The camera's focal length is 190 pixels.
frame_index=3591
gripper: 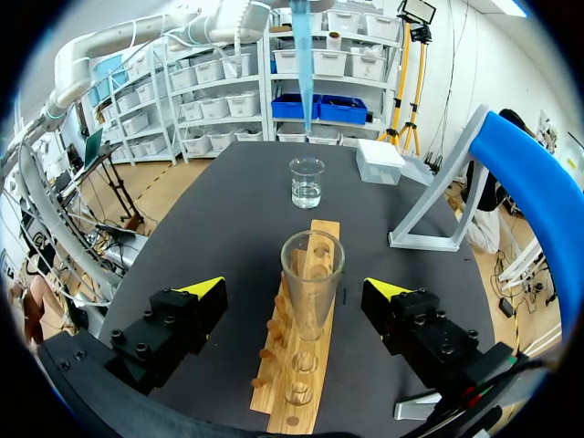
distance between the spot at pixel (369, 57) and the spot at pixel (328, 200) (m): 1.47
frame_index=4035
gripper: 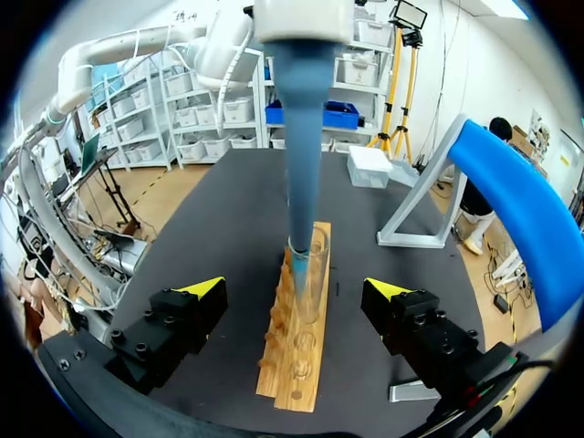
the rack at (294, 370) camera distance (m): 0.13
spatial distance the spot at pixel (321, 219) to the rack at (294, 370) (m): 0.31
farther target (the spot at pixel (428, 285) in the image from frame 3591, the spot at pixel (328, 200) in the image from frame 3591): spot at pixel (328, 200) in the image from frame 3591
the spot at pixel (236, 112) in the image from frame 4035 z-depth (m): 1.64
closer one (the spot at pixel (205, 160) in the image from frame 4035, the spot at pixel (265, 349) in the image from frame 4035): spot at pixel (265, 349) in the image from frame 4035
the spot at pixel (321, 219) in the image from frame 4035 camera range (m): 0.40
